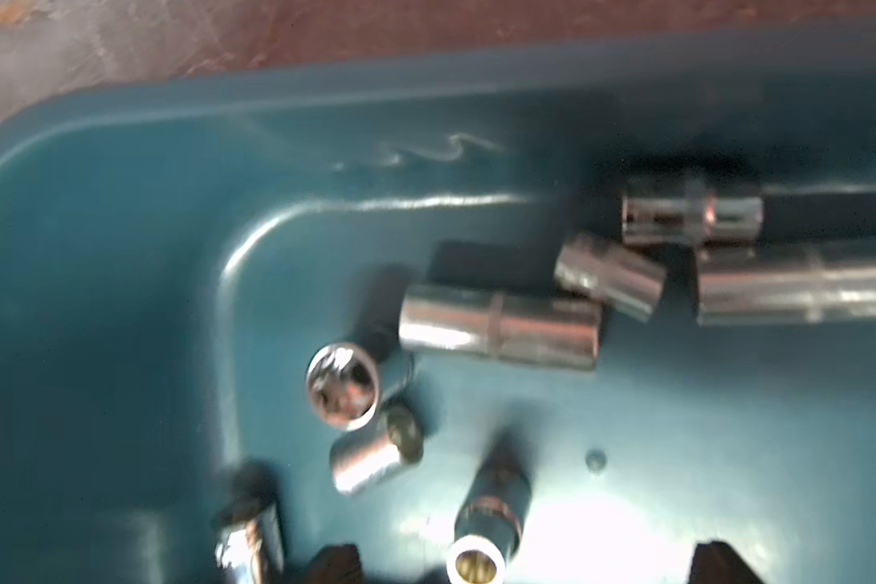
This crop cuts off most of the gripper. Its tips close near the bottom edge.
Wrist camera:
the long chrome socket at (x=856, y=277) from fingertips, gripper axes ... Right by 70mm / up by 37mm / forward by 38mm.
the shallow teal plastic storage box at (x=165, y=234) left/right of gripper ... Left.
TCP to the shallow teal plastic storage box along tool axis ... 58mm.
